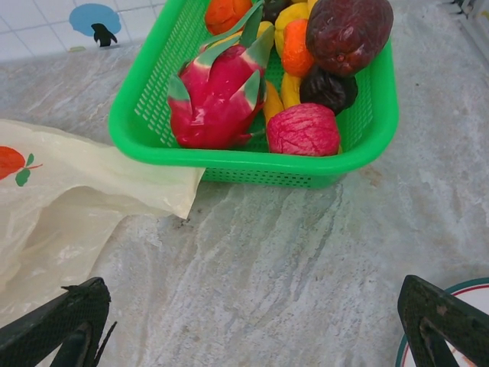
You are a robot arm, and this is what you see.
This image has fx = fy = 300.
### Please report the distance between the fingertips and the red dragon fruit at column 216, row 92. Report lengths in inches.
9.0 in

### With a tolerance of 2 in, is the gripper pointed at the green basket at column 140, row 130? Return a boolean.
False

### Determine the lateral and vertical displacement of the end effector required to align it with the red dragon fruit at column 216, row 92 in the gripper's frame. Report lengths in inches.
1.4 in to the left / 1.1 in up

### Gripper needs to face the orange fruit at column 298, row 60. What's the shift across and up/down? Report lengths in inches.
1.9 in to the right / 2.0 in up

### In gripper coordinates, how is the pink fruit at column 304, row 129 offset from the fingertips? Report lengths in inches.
1.8 in to the right / 0.1 in up / 7.2 in forward

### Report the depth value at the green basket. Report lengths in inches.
12.2 in

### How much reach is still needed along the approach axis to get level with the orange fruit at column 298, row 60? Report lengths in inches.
10.9 in

